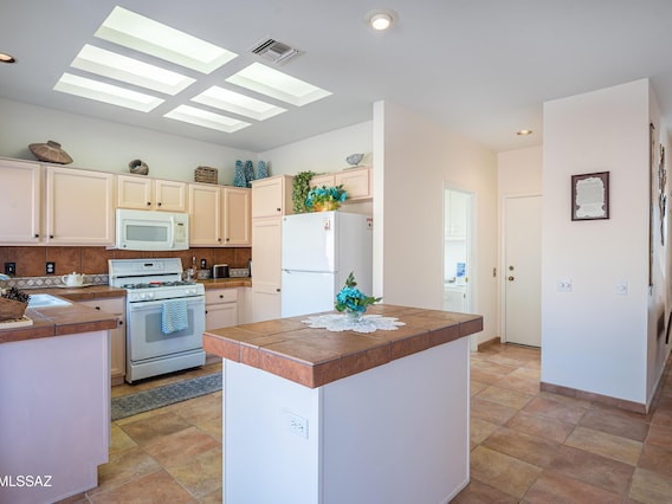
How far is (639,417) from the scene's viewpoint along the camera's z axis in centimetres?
322

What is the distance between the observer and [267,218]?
485 centimetres

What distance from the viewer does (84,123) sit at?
4.20 m

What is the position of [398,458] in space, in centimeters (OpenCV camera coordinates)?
(27, 89, 174)

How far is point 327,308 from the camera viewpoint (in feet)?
12.3

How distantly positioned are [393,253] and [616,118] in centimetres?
216

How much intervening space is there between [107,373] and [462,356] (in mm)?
1969

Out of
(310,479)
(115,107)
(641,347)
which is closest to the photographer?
(310,479)

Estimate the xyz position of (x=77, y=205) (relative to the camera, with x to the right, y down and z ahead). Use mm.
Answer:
(-2523, -456, 3871)

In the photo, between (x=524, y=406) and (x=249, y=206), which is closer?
(x=524, y=406)

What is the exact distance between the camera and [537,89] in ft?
11.3

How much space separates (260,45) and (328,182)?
6.05ft

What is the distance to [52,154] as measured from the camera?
375 centimetres

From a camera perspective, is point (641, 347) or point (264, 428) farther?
point (641, 347)

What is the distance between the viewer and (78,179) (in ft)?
12.7

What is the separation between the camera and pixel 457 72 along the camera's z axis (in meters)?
3.14

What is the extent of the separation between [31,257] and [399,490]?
397 centimetres

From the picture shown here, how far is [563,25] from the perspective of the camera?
8.07 ft

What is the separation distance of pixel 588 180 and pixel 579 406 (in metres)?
1.92

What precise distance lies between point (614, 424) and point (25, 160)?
543cm

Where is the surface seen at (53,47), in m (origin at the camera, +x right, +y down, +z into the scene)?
(-1.96, -1.42, 2.76)

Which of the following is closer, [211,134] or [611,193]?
[611,193]

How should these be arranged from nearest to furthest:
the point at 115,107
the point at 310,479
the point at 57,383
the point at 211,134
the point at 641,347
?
the point at 310,479 → the point at 57,383 → the point at 641,347 → the point at 115,107 → the point at 211,134
